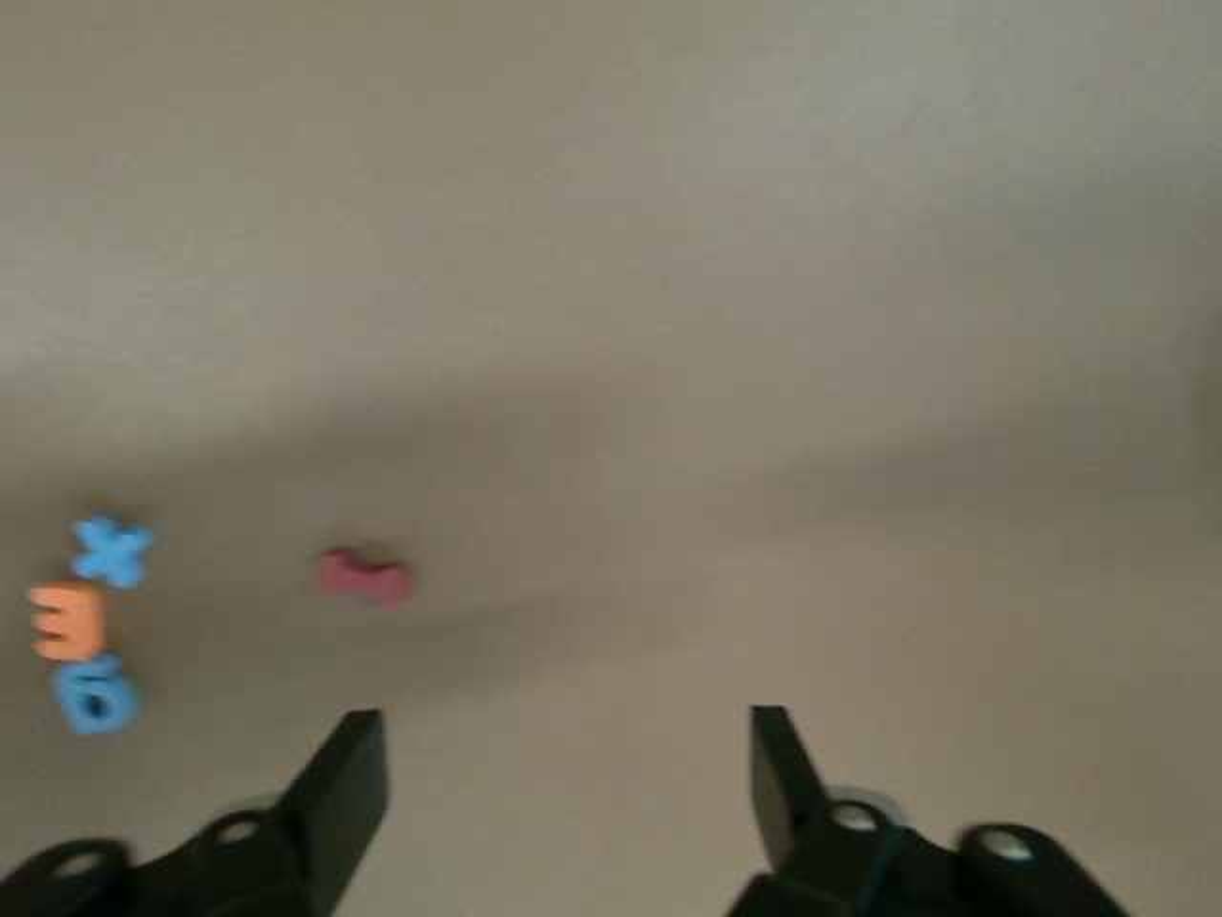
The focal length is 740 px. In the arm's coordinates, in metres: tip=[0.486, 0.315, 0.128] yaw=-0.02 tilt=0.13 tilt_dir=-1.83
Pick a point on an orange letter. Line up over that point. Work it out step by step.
Orange letter: pixel (73, 621)
Spot straight below the gripper: (594, 534)
Gap right in the image ≈ -0.209 m
Gap up in the image ≈ -0.033 m
Image right, in the arm's axes = (cos(yaw), sin(yaw)) = (cos(-0.02), sin(-0.02)) = (1.000, -0.020)
Image up, in the arm's axes = (-sin(yaw), cos(yaw)) = (0.020, 1.000)
Move = gap right × image right + gap up × image up = -0.209 × (1.000, -0.020) + (-0.033) × (0.020, 1.000) = (-0.210, -0.029) m
Goal = tip + move = (0.486, 0.315) + (-0.210, -0.029) = (0.276, 0.286) m
Length of the move = √((-0.210)² + (-0.029)²) = 0.212 m
Lined up before the move (within 0.02 m)? 0.212 ≥ 0.02, so no
